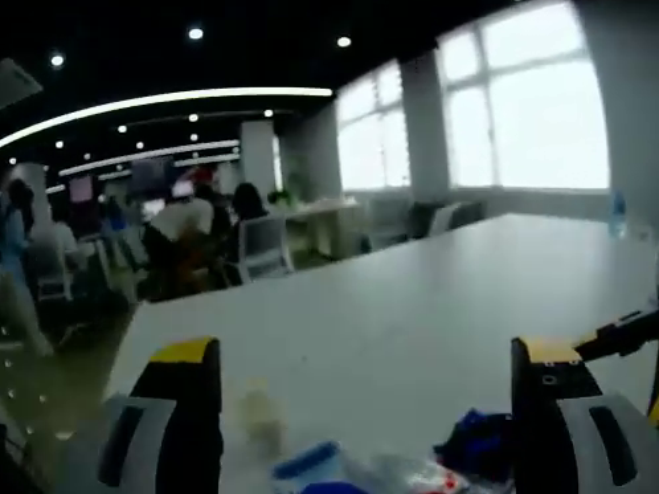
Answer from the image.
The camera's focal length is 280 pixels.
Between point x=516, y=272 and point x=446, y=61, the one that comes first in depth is point x=516, y=272.
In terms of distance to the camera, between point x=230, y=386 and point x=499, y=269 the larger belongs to point x=499, y=269.
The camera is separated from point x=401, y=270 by 1030 millimeters.
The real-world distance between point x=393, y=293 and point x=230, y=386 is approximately 547 millimeters.
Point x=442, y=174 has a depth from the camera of 2798 millimeters.
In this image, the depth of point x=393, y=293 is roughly 841 millimeters.
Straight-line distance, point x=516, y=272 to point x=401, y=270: 429 millimeters.
